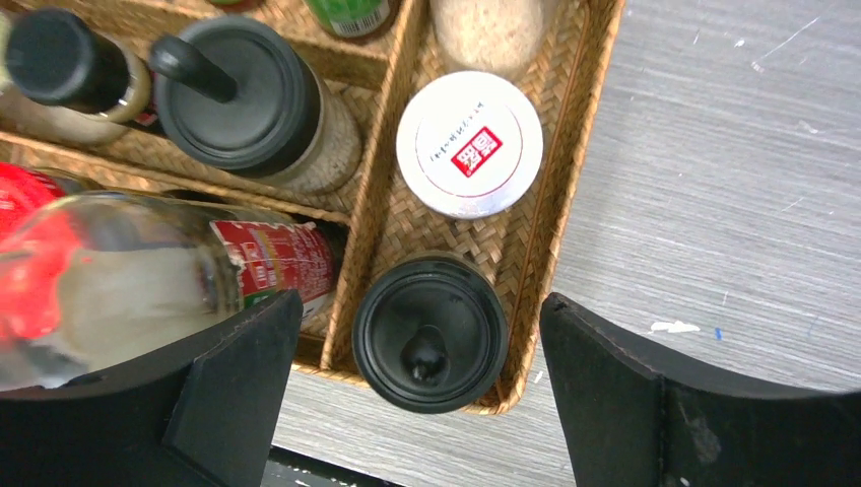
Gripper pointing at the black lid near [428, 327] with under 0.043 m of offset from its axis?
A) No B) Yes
B

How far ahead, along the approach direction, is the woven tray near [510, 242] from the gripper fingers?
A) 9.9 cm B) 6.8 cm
A

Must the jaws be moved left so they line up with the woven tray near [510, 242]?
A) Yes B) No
B

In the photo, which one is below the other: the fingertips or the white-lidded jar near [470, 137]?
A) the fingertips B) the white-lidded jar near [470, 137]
A

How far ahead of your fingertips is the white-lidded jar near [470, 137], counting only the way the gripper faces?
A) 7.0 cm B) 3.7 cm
A

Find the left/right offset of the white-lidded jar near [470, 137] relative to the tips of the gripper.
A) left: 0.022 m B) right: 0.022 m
B

